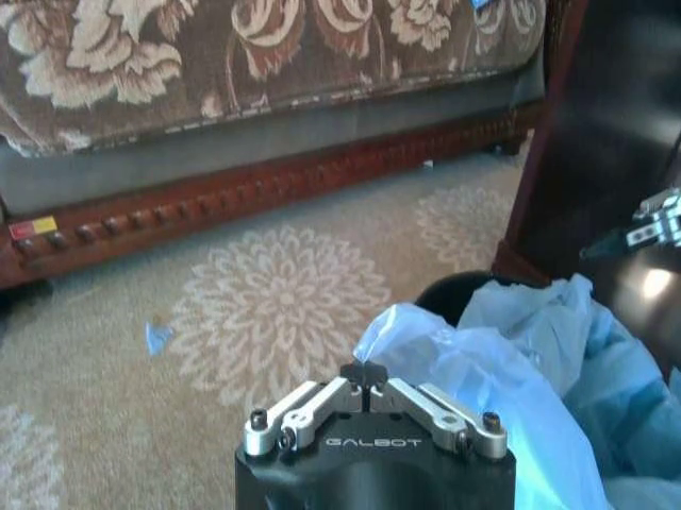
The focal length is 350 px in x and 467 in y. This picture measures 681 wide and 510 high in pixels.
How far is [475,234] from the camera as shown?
3.130 ft

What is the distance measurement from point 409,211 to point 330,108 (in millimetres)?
343

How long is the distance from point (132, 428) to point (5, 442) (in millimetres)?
159

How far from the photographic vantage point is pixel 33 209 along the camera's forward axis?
0.554 m

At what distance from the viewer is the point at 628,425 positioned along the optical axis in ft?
0.955

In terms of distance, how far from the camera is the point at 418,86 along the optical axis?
0.824 m

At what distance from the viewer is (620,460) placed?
0.295m

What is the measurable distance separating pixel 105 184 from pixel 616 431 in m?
0.747

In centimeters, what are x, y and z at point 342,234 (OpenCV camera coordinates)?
(-1.0, -4.7, 90.1)

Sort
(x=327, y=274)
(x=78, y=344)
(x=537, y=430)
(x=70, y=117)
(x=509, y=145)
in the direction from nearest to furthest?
1. (x=537, y=430)
2. (x=70, y=117)
3. (x=78, y=344)
4. (x=327, y=274)
5. (x=509, y=145)

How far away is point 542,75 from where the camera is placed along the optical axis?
3.977 feet

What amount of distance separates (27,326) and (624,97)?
1075 mm

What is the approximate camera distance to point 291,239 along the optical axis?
868 mm

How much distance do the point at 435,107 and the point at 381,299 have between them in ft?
1.651

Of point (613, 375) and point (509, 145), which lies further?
point (509, 145)

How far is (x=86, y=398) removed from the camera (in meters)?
0.533

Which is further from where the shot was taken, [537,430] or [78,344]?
[78,344]

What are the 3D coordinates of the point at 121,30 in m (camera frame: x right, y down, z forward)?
(-0.310, -0.237, 0.475)

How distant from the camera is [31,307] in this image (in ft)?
2.118

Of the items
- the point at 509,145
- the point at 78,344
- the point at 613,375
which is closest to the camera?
the point at 613,375

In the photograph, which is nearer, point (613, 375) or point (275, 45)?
point (613, 375)

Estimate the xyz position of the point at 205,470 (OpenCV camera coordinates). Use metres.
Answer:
(-0.194, 0.220, 0.478)

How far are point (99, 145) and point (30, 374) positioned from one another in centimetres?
30.3
